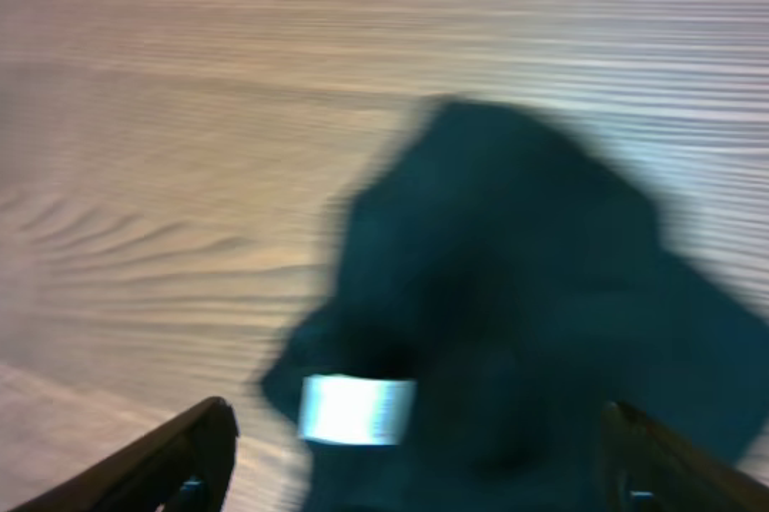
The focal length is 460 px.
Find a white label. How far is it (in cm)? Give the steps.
Position in the image: (355, 408)
Edge pixels: (353, 443), (358, 378)
Size in pixels = √((358 - 353)² + (443 - 378)²) = 65 px
Real size ≈ 3.8 cm
Depth = focal length × real size / size in pixels = 460 × 3.8 / 65 = 26.9 cm
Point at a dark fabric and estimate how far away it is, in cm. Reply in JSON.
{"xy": [514, 298], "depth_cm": 23.9}
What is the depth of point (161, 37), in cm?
28.5
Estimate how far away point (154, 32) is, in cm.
28.6
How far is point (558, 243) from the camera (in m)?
0.234
